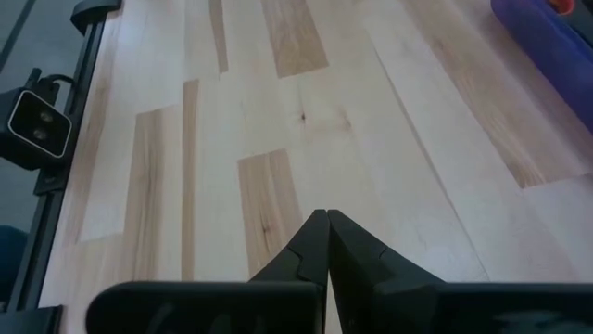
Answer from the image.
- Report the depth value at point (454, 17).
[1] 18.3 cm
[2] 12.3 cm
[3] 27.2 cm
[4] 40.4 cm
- 3
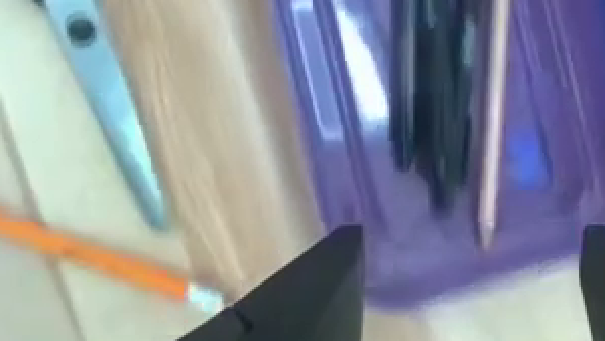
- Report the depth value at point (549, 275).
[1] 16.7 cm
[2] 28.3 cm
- 2
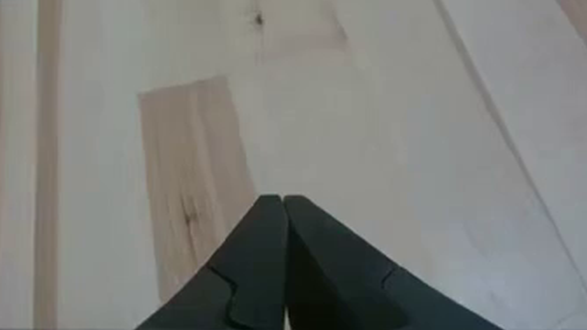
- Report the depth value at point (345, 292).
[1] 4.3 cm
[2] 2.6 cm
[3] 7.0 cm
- 3
